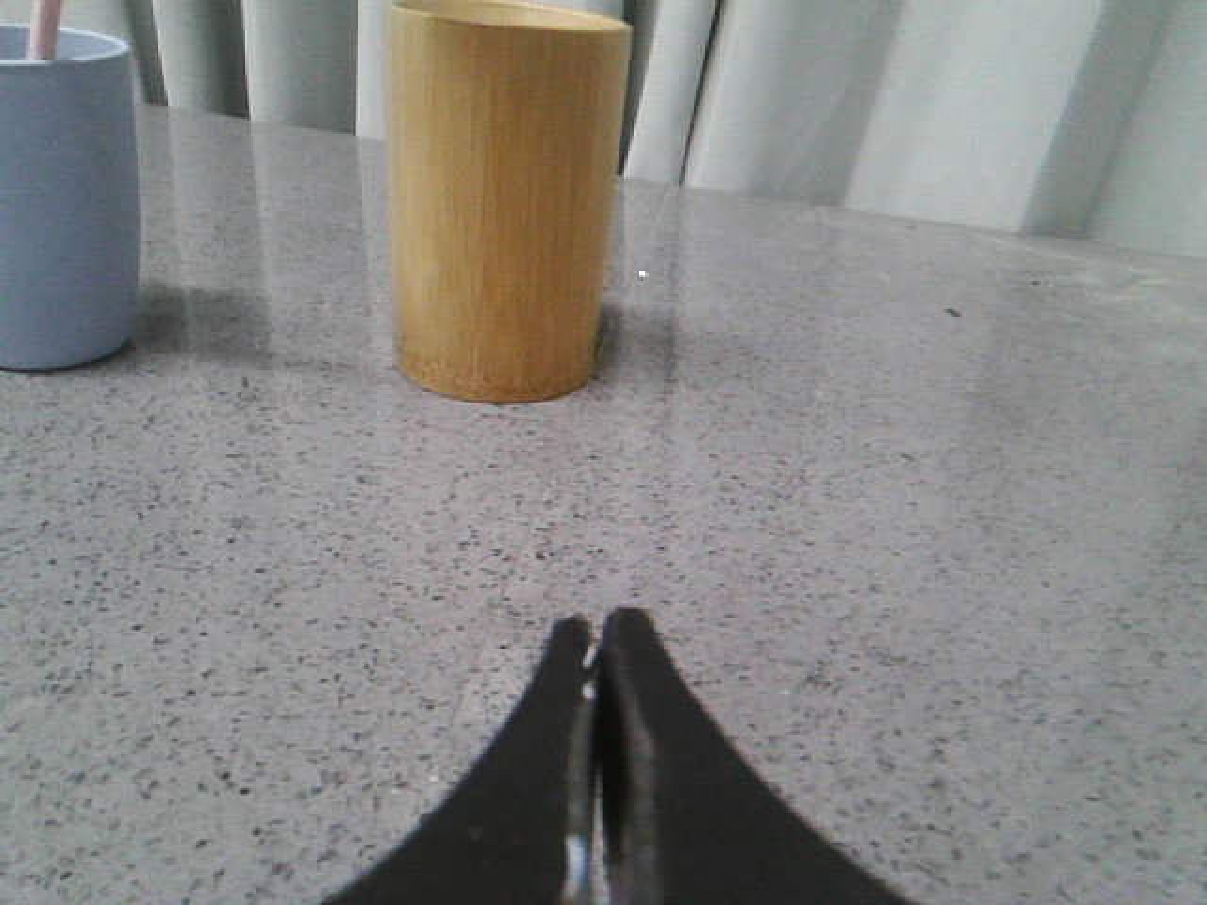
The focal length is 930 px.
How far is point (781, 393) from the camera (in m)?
0.374
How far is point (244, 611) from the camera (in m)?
0.230
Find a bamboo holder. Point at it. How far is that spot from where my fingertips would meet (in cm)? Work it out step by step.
Where the fingertips would meet: pixel (621, 685), depth: about 11.7 cm
Bamboo holder: pixel (504, 89), depth: about 28.5 cm
Ahead = object depth - fingertip depth = 28.5 - 11.7 = 16.8 cm
Right of the fingertips: about -3.1 cm
Down from the fingertips: about -13.6 cm
Total distance = sqrt(ahead^2 + right^2 + down^2) = sqrt(16.8^2 + (-3.1)^2 + (-13.6)^2) = 21.8 cm
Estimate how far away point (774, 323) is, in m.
0.442
